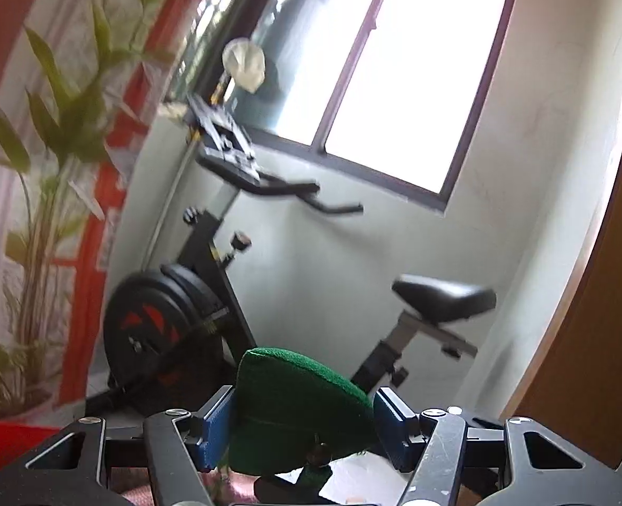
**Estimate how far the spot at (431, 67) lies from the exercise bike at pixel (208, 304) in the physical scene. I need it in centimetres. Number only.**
111.9

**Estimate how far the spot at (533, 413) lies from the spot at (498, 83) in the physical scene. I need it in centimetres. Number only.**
101.6

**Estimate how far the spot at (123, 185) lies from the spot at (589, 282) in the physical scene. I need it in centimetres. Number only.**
90.6

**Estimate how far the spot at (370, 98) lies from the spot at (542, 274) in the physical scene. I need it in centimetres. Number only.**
89.5

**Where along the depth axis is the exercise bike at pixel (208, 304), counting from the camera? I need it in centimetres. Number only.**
104.2

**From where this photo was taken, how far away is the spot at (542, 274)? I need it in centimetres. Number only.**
79.2

